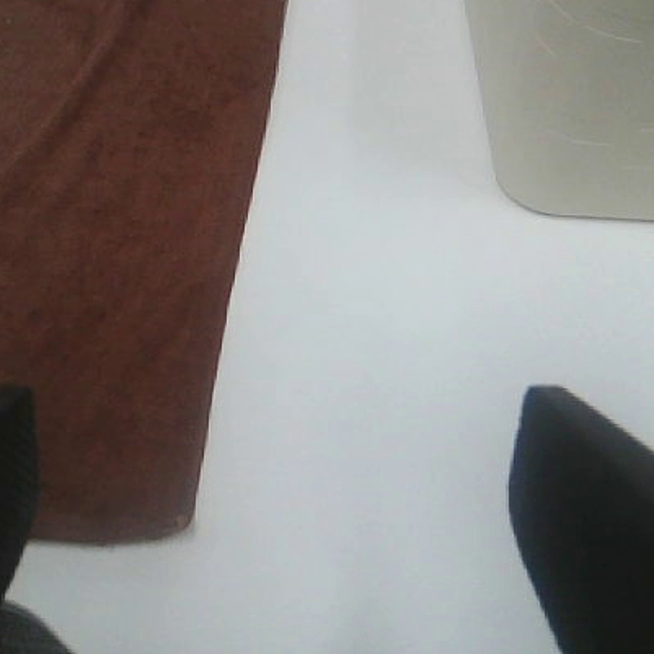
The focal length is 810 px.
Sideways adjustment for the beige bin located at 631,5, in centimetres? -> right 15.4cm
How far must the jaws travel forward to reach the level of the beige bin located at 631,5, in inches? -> 9.9in
